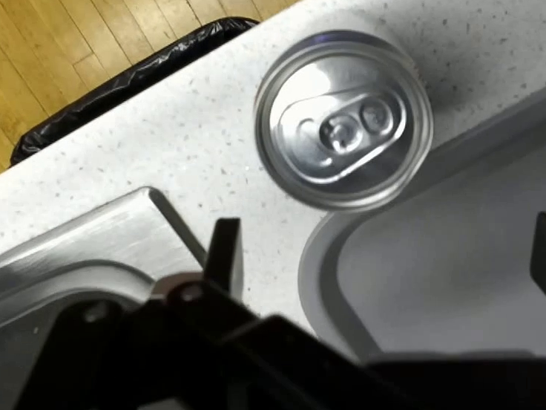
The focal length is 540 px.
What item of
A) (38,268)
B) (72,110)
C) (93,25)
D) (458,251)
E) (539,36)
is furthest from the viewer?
(93,25)

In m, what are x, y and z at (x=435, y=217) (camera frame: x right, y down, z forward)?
(0.082, 0.007, 0.275)

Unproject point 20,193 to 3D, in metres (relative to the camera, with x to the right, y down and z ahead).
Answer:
(-0.137, -0.006, 0.299)

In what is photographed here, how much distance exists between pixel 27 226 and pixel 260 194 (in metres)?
0.13

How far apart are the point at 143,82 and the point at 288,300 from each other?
39.2 centimetres

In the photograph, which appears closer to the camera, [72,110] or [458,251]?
[458,251]

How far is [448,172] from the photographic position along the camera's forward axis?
0.26m

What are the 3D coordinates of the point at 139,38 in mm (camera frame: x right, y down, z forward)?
(-262, -326, 1057)

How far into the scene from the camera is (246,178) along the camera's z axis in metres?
0.28

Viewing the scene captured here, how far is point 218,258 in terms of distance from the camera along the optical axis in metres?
0.13

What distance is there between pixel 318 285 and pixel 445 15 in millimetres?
148

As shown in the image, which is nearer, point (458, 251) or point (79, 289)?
point (458, 251)

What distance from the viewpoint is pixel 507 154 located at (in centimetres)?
25.8

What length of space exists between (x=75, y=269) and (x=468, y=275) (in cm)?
21.4

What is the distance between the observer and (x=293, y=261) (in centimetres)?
29.2

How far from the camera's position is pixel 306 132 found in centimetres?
16.2

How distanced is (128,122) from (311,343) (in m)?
0.21

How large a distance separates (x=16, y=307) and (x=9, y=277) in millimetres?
21

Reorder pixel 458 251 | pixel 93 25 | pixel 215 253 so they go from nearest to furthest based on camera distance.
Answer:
pixel 215 253 < pixel 458 251 < pixel 93 25

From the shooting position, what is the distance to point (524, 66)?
0.24 metres

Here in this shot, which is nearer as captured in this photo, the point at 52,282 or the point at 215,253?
the point at 215,253

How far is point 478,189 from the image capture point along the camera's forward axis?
0.27 metres

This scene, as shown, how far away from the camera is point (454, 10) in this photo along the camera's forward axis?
0.785 feet
